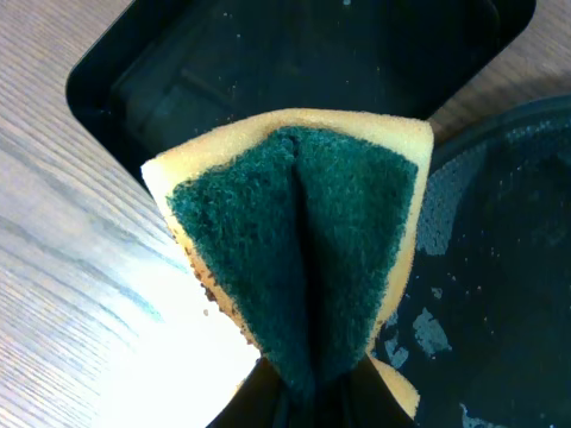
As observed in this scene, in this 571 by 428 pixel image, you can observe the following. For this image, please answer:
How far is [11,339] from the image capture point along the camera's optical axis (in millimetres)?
348

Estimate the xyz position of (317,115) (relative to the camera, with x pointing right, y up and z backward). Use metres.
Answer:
(0.006, 0.019, -0.076)

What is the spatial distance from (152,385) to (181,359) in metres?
0.036

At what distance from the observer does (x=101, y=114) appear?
0.961 feet

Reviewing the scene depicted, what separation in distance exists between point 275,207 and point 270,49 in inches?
9.98

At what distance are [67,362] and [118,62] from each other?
0.253 meters

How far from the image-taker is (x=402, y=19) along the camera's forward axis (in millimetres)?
273

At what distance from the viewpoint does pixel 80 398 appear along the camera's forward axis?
34.6 cm

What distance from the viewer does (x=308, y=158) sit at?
6.9 centimetres

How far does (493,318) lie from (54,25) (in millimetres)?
409

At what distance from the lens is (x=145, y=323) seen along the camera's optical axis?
32.9cm

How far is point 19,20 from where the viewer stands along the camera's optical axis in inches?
12.29

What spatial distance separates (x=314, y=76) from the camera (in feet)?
0.942

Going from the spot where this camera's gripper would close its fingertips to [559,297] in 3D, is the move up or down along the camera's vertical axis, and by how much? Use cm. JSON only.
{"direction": "down", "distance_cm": 3.1}

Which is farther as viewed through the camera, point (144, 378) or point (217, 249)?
point (144, 378)

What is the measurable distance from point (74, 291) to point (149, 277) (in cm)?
6.8

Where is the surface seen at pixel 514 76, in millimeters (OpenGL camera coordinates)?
(168, 101, -270)

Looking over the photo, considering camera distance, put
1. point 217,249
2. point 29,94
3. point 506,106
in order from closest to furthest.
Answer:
point 217,249 < point 506,106 < point 29,94

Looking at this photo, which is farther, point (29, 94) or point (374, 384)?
point (29, 94)

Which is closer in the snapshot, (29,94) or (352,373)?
(352,373)

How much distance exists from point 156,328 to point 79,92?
0.624ft

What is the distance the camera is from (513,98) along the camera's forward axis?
0.891ft

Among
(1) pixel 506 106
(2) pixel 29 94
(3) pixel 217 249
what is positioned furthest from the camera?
(2) pixel 29 94

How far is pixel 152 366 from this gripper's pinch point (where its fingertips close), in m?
0.282

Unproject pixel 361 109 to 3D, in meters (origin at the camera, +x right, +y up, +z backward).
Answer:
(0.057, 0.078, -0.285)

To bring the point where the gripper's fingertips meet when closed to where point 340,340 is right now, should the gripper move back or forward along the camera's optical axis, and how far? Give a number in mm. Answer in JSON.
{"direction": "back", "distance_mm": 26}

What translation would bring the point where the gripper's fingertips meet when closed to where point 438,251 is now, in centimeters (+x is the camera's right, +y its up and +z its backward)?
(11.2, 0.5, -19.3)
